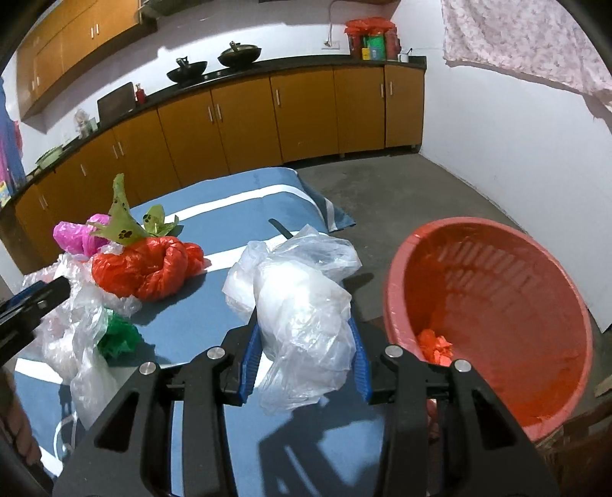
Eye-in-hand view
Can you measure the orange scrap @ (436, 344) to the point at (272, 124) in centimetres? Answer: About 149.3 centimeters.
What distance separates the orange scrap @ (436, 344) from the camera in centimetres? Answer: About 32.7 centimeters.
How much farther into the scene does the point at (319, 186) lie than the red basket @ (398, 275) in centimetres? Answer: About 120.3 centimeters.
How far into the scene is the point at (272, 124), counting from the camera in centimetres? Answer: About 137.6 centimeters.
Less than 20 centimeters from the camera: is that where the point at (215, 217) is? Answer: No.
